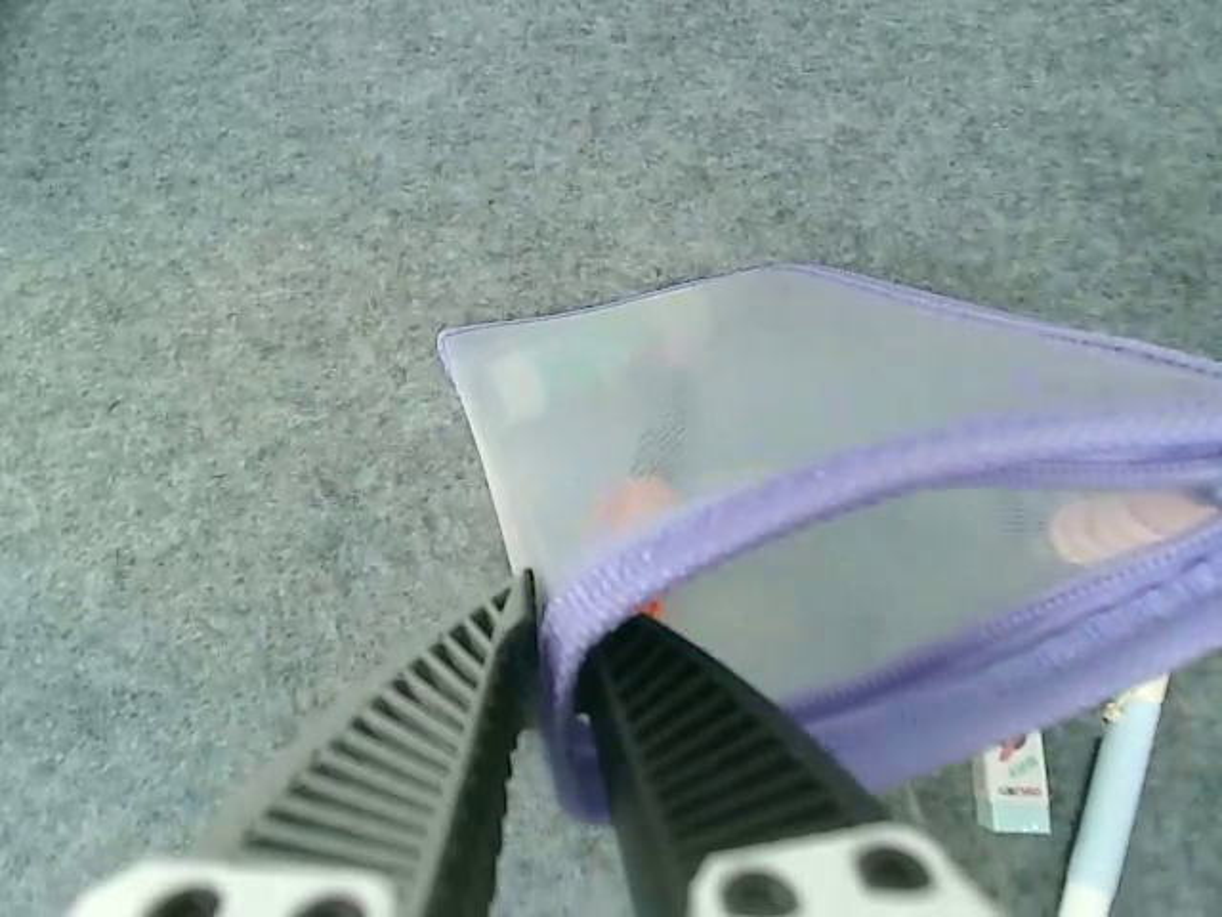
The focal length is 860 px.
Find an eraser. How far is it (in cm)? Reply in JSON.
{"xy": [1012, 784], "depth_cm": 24.7}
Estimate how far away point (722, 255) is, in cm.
31.3
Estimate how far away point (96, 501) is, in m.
0.298
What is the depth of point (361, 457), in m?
0.297
